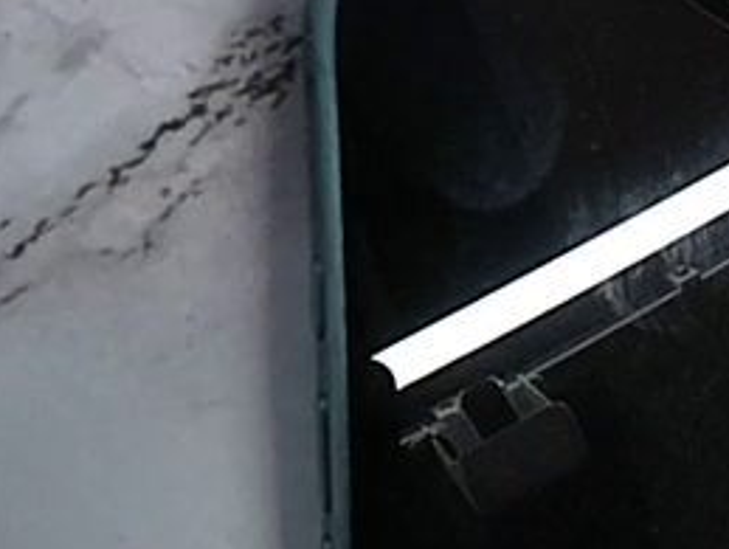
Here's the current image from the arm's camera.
Prompt: Give me the range from the camera to pixel (606, 215). In cm, please.
Response: 8

Prompt: Range to pixel (485, 130) (cm)?
Response: 8

Prompt: How far away does pixel (693, 325) sit from the point where this was shot (cm)?
Response: 9

Prompt: What is the distance between the camera and pixel (139, 302) (cm)?
Response: 8

Prompt: how far away is pixel (668, 313) from the camera in this shot
In cm, please.
Response: 9

Prompt: Tell me the distance between the camera and pixel (434, 305). In cm, please.
Response: 8

Prompt: How far off is pixel (367, 161) from whoever took this picture (cm)?
Response: 8

